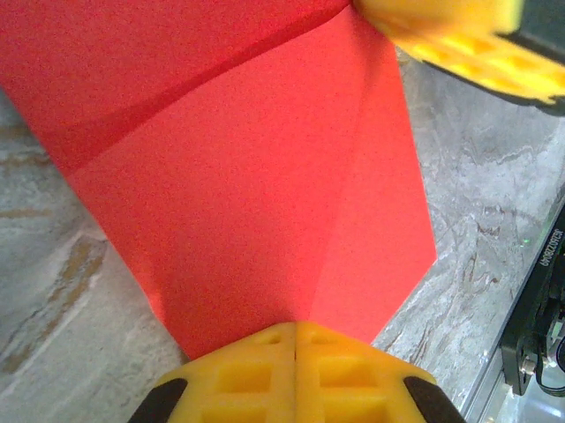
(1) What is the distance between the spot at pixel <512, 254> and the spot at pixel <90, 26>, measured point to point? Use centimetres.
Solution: 25.1
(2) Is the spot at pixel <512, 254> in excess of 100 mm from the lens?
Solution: yes
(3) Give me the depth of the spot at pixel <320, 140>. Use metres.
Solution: 0.090
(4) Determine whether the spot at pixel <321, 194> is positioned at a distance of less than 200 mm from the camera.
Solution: yes
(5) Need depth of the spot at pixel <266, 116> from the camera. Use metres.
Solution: 0.078
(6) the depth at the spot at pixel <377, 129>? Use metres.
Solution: 0.107
